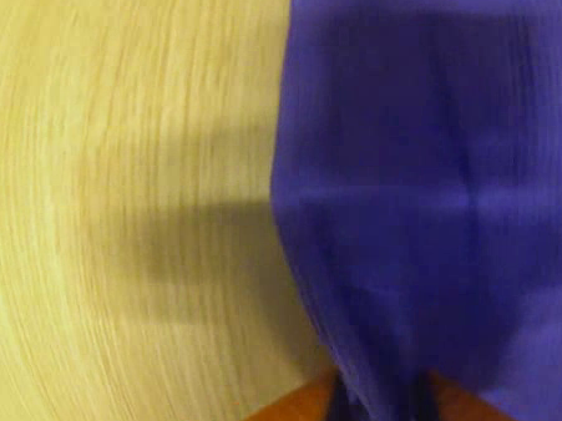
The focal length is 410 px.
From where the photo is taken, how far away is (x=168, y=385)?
0.490ft

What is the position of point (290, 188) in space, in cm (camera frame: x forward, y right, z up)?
(13.4, 0.3, 0.8)

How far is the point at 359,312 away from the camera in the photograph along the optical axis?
12.9 centimetres

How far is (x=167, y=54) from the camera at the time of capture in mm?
145

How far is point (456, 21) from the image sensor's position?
119mm

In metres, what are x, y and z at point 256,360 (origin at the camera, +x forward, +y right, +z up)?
(0.141, -0.012, -0.063)

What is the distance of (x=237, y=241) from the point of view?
14.0cm

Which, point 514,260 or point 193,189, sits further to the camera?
point 193,189

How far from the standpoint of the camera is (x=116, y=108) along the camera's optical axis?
150 mm

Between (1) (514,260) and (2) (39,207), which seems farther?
(2) (39,207)

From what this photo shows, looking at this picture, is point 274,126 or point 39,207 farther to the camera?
point 39,207

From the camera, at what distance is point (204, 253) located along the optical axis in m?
0.14

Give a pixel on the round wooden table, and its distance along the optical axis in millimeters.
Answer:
[80,141], 154 millimeters

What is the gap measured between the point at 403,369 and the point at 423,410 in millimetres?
22

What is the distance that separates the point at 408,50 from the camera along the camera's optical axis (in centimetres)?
12.5

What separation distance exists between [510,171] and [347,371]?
0.10 meters

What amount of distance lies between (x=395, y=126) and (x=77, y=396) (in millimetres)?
200

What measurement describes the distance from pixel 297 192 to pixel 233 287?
45mm
